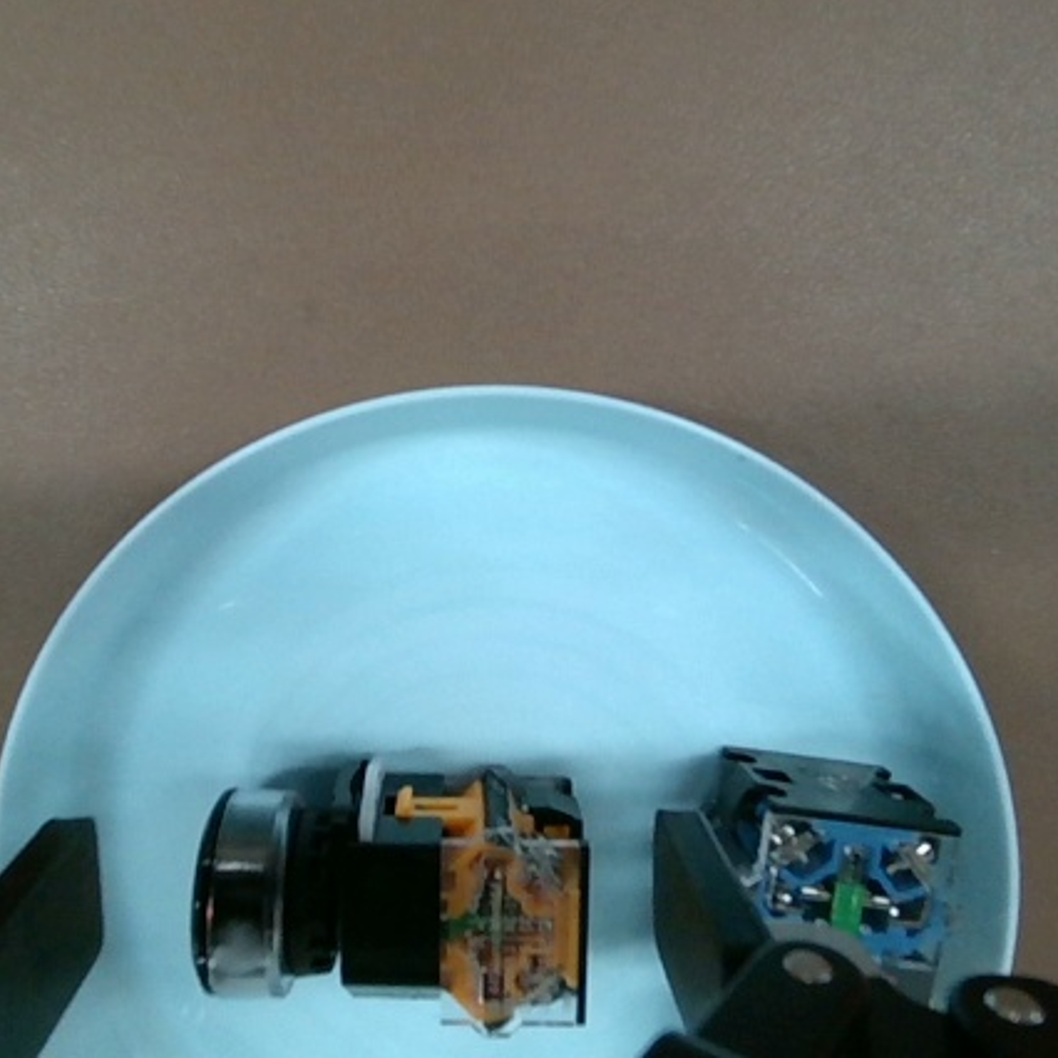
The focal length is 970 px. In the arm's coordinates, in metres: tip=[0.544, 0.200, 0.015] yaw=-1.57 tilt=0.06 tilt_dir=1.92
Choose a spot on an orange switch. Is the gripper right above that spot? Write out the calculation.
Orange switch: at (428, 887)
Going straight down, the gripper lands at: (381, 836)
Offset right in the picture: about 0.008 m
Offset up in the picture: about -0.005 m
Picture right, in the arm's axes = (cos(yaw), sin(yaw)) = (cos(-1.57), sin(-1.57)) = (0.001, -1.000)
Picture up, in the arm's axes = (-sin(yaw), cos(yaw)) = (1.000, 0.001)
Move = offset right * picture right + offset up * picture up = 0.008 * (0.001, -1.000) + (-0.005) * (1.000, 0.001) = (-0.005, -0.008) m
Target = tip + move = (0.544, 0.200) + (-0.005, -0.008) = (0.539, 0.192) m
Length of the move = sqrt((-0.005)^2 + (-0.008)^2) = 0.009 m
Lined up (within 0.02 m)? 0.009 < 0.02, so yes
